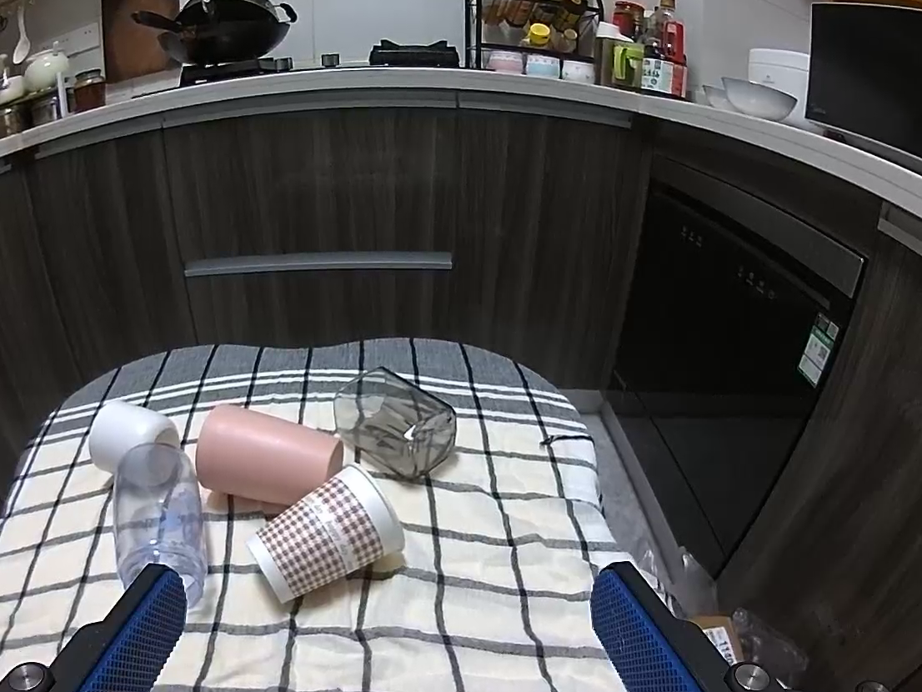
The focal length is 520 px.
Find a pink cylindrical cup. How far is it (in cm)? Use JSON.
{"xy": [248, 454], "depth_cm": 38.5}
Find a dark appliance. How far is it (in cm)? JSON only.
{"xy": [739, 308], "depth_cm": 63.1}
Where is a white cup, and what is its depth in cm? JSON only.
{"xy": [122, 424], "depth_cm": 40.4}
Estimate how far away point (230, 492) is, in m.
0.401
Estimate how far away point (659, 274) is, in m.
0.884
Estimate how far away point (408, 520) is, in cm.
40.6
